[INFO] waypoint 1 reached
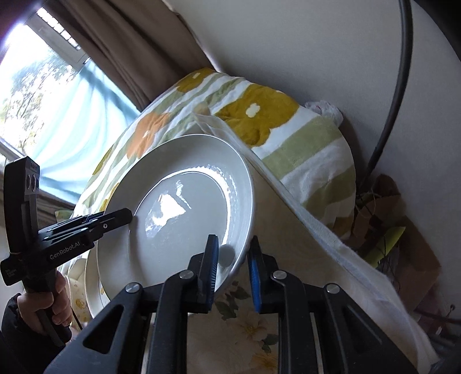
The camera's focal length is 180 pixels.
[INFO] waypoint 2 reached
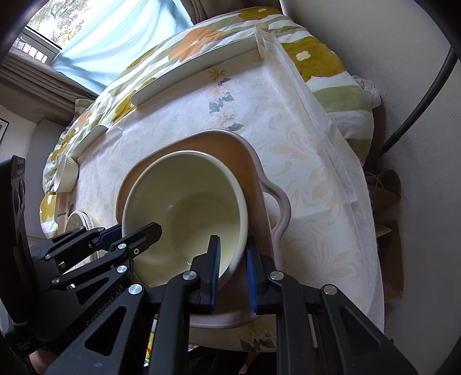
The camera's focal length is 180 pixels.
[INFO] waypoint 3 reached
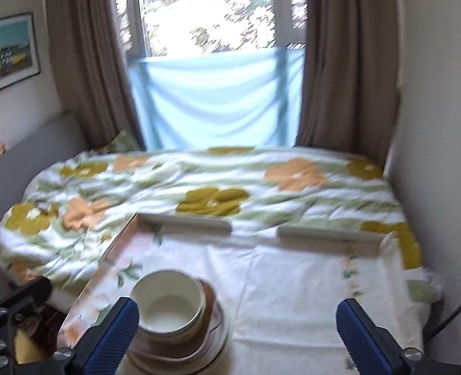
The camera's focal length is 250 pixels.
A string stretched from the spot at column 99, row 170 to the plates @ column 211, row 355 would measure 1286 mm.
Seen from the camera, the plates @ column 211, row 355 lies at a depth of 290 mm.
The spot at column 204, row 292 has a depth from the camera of 331 mm.
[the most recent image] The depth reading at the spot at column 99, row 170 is 1299 mm.
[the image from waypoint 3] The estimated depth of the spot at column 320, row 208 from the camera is 931 mm.
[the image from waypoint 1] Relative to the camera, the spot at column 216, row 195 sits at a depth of 153 mm.
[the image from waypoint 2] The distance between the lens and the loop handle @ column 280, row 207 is 98 mm.
